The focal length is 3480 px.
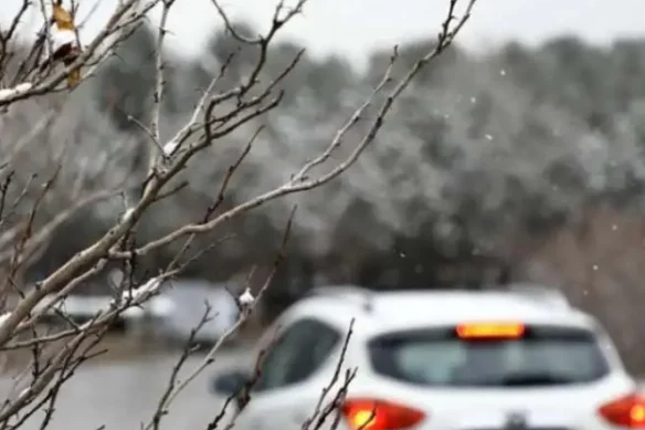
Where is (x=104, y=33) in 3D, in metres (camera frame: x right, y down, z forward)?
(-0.36, -0.30, 5.80)

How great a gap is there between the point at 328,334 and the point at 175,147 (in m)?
10.6

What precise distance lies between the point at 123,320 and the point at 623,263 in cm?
3908

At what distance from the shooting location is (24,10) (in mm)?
6353

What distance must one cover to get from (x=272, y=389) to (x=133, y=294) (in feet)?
37.3

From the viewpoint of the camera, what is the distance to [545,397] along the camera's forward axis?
1492 centimetres

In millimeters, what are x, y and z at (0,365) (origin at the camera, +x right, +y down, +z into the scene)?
(-753, 351, 8140)

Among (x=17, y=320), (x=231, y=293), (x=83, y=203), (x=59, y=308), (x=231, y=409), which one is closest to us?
(x=17, y=320)

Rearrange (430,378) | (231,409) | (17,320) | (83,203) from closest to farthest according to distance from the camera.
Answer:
(17,320) < (83,203) < (430,378) < (231,409)

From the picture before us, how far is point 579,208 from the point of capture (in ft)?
260

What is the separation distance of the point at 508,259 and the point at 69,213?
68.9m

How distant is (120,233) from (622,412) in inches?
386

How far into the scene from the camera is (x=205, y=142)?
17.9 ft

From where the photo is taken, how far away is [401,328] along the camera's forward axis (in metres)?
15.2

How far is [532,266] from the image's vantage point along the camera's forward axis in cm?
5867

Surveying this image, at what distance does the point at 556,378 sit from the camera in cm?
1515

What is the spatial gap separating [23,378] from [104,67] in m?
1.40

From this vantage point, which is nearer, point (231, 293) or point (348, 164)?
point (348, 164)

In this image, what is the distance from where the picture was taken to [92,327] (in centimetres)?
601

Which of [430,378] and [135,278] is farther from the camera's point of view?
[430,378]

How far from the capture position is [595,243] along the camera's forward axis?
52025 millimetres

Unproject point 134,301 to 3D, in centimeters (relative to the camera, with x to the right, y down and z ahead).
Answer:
(-33, 15, 605)
